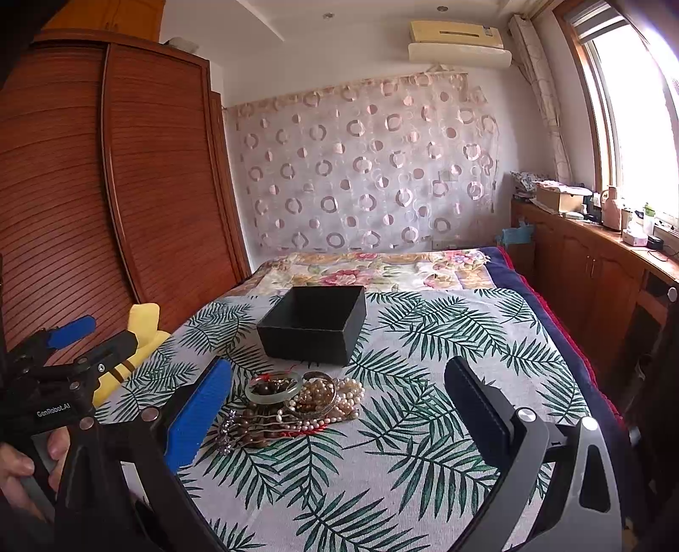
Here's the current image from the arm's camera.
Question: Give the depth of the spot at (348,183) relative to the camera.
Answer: 2.11 metres.

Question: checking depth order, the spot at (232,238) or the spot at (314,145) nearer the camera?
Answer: The spot at (232,238).

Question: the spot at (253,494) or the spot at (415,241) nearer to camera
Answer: The spot at (253,494).

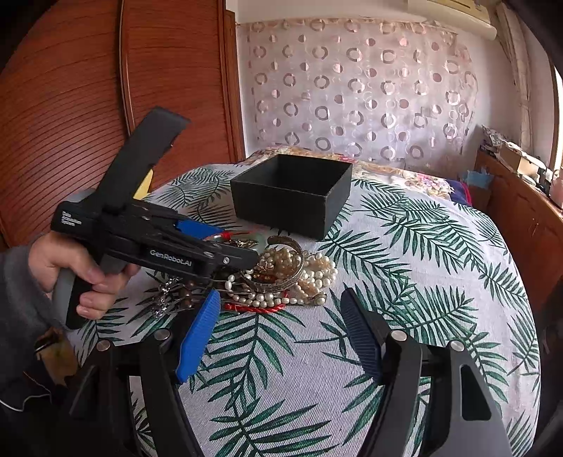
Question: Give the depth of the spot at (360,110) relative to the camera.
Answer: 1.69 metres.

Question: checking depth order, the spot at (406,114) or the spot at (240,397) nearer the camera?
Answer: The spot at (240,397).

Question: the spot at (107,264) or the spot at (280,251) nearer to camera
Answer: The spot at (107,264).

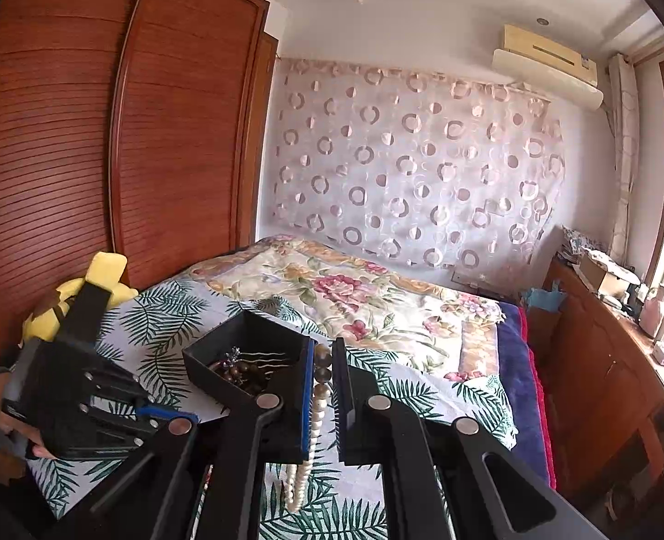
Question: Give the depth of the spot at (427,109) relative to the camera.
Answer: 1.75 metres.

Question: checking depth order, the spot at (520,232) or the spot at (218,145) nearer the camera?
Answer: The spot at (218,145).

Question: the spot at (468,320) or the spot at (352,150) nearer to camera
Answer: The spot at (468,320).

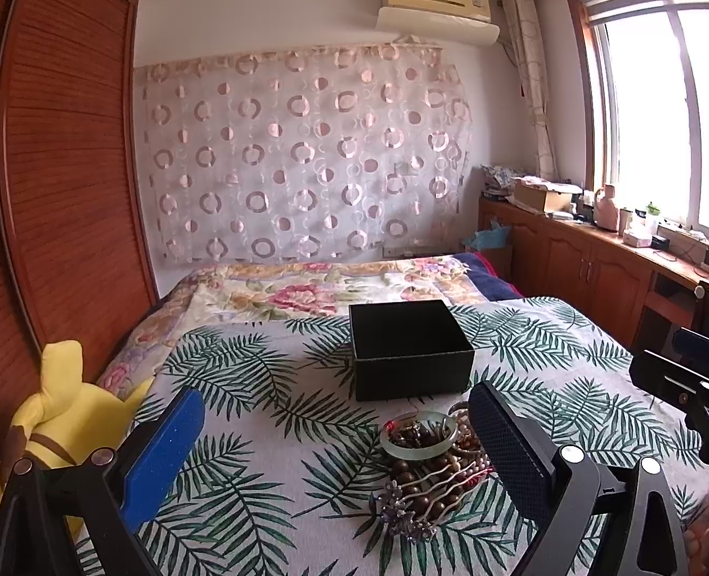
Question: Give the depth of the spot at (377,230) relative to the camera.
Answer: 2.32 metres.

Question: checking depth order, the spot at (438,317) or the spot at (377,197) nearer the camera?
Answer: The spot at (438,317).

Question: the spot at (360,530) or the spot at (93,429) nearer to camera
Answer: The spot at (360,530).

